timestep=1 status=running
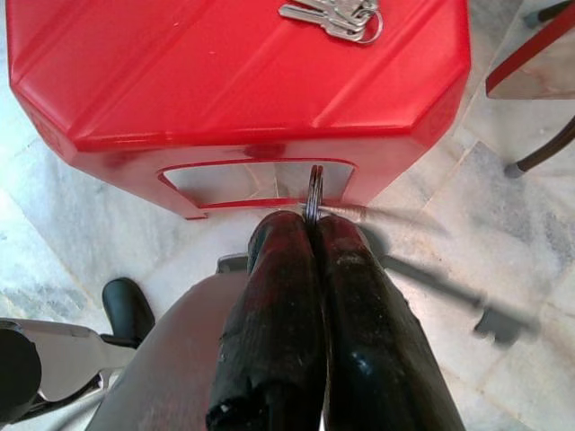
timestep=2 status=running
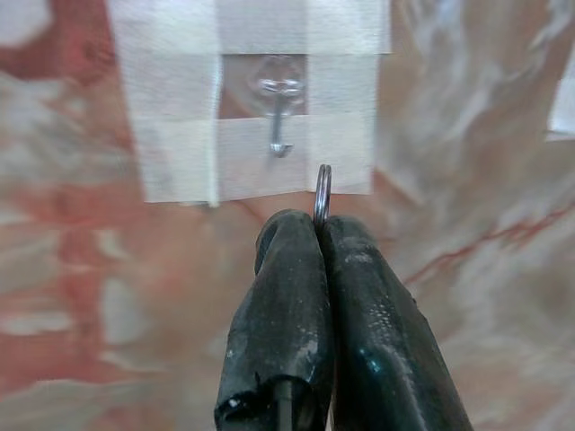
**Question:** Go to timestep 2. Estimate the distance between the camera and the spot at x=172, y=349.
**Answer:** 17.3 cm.

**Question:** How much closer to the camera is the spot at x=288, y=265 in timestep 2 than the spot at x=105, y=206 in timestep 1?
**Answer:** 56.0 cm.

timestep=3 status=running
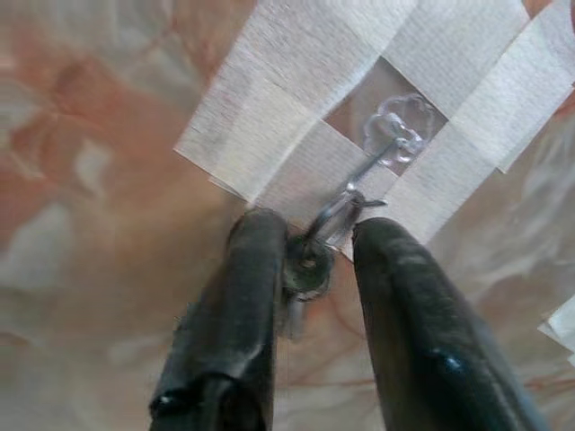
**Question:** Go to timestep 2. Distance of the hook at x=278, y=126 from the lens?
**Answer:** 14.9 cm.

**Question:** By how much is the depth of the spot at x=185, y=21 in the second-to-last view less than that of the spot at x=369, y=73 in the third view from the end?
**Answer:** 7.2 cm.

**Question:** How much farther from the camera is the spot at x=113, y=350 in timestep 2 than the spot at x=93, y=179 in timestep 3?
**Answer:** 6.6 cm.

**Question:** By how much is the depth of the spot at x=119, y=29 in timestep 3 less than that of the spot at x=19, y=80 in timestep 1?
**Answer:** 12.1 cm.

